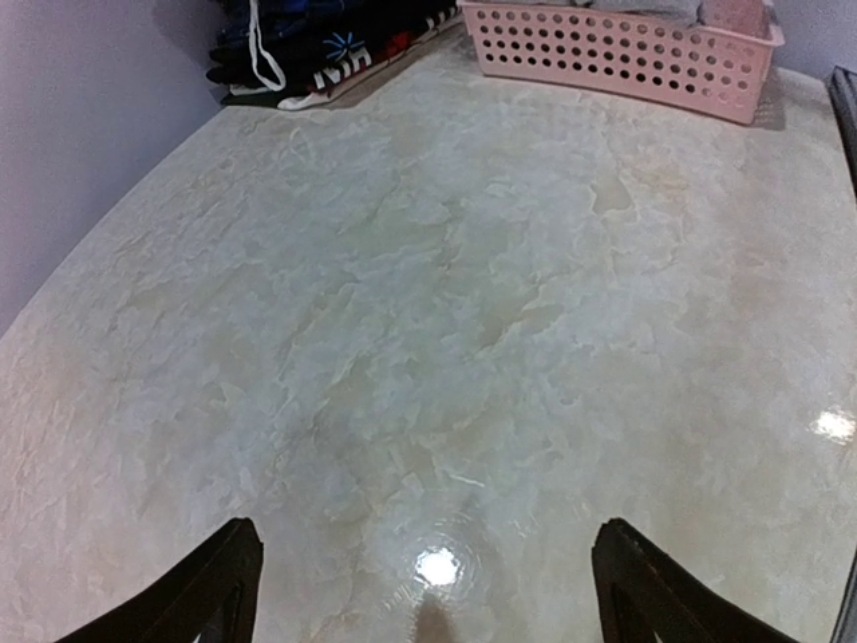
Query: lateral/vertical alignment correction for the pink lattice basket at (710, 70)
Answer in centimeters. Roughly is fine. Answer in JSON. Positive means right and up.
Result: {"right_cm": 23, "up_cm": 15}
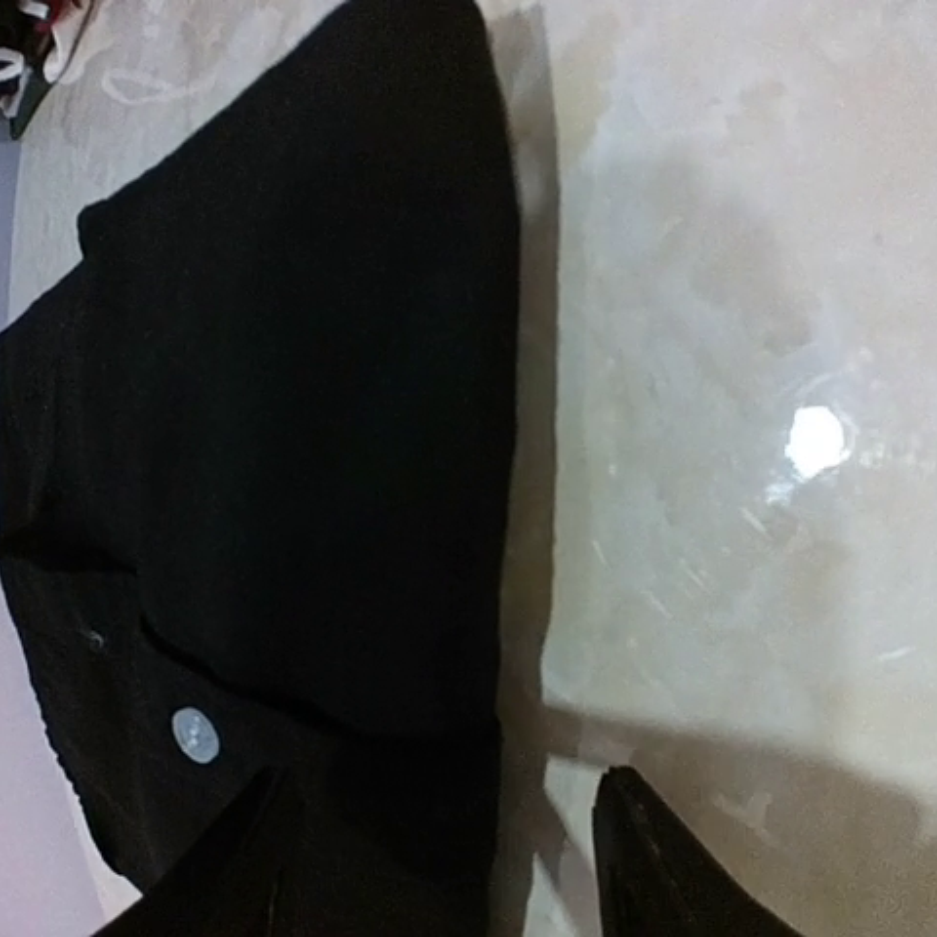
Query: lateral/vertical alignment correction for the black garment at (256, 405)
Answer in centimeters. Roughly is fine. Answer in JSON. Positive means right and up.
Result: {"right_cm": -3, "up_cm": 5}
